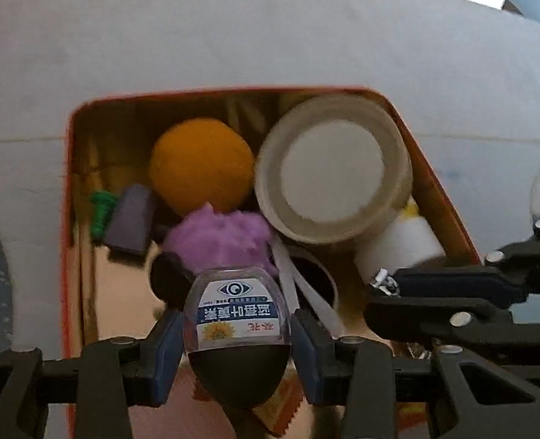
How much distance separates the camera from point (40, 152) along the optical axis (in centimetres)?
26.7

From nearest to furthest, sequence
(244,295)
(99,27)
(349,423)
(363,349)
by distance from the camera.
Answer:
(349,423)
(363,349)
(244,295)
(99,27)

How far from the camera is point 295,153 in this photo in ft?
0.734

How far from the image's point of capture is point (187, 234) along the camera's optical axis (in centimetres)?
19.1

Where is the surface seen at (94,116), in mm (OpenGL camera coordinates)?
(-91, 54, -217)

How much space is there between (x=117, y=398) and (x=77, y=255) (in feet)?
0.460

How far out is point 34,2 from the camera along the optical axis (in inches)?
14.91

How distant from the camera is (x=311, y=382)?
10.6 cm

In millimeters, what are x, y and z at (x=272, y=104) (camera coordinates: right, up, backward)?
(2, 65, -248)

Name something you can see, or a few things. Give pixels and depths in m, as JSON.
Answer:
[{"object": "round tin", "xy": [334, 173], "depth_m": 0.211}, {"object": "orange ball", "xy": [202, 167], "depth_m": 0.210}, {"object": "small bottle", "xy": [238, 322], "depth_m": 0.152}, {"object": "purple spiky ball", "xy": [220, 235], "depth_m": 0.191}, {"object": "red tin box", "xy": [69, 197], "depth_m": 0.177}]

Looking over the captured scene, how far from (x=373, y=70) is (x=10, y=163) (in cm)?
30.8

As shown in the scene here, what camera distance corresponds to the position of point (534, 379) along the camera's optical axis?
9.4 cm

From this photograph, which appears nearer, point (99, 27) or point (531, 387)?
point (531, 387)

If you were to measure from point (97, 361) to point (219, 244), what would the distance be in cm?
10.0

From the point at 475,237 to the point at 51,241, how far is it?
271 mm

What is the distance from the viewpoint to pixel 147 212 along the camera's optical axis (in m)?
0.224

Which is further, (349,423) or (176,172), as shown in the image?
(176,172)

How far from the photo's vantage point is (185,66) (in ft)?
1.122
